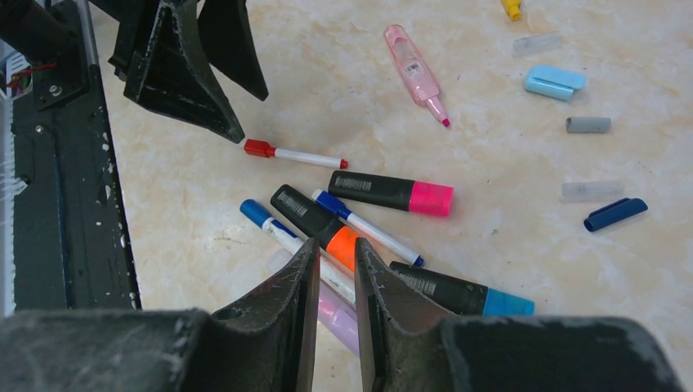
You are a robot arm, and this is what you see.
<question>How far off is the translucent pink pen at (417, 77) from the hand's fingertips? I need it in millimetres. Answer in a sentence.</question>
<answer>The distance separating the translucent pink pen at (417, 77) from the fingertips is 241 mm.</answer>
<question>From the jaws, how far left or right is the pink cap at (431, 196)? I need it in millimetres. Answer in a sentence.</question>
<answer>In the left-right direction, the pink cap at (431, 196) is displaced from the claw by 73 mm to the right.</answer>
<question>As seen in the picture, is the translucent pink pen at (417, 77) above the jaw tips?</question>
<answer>Yes.</answer>
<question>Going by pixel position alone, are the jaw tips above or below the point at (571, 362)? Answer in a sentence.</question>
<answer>The jaw tips appear above the point at (571, 362) in the picture.</answer>
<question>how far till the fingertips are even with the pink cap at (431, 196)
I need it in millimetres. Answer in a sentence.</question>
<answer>The forward offset of the pink cap at (431, 196) from the gripper's fingertips along the gripper's pointing direction is 104 mm.</answer>
